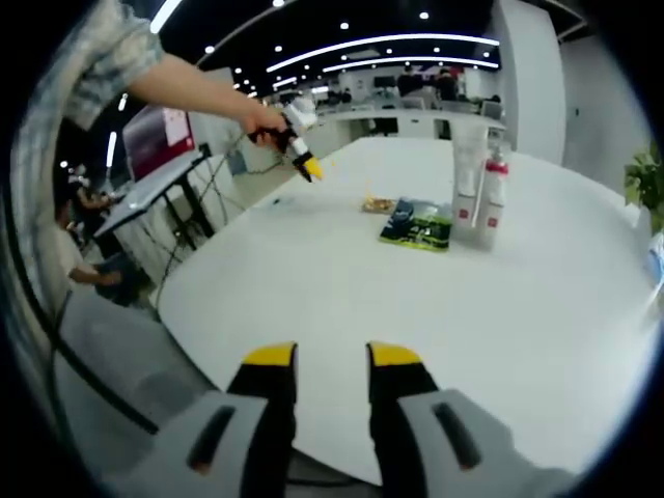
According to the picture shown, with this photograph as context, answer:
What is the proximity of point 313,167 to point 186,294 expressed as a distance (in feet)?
1.17

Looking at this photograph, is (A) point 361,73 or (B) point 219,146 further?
(A) point 361,73

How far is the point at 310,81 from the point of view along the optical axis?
4249 mm

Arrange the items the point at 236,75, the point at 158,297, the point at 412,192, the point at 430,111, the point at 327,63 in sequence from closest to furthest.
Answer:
the point at 158,297
the point at 412,192
the point at 430,111
the point at 236,75
the point at 327,63

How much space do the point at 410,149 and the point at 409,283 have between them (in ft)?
2.45

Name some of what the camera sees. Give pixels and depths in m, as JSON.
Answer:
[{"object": "round white desk", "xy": [342, 281], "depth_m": 0.296}]

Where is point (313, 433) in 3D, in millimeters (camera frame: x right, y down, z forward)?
(-17, 169, 144)

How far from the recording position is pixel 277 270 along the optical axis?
33.8cm

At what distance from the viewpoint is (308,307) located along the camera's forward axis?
0.887 feet

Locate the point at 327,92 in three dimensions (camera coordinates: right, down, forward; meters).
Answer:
(-0.130, -3.869, 4.450)

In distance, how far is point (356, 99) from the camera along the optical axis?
4.54 meters

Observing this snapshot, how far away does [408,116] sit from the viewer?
1.91m

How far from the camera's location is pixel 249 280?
32.9cm

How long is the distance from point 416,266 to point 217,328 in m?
0.30

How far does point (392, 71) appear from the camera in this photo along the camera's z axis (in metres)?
3.87

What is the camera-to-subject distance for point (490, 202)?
24.5 centimetres

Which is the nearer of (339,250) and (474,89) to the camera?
(339,250)

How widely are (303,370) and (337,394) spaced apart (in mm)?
46
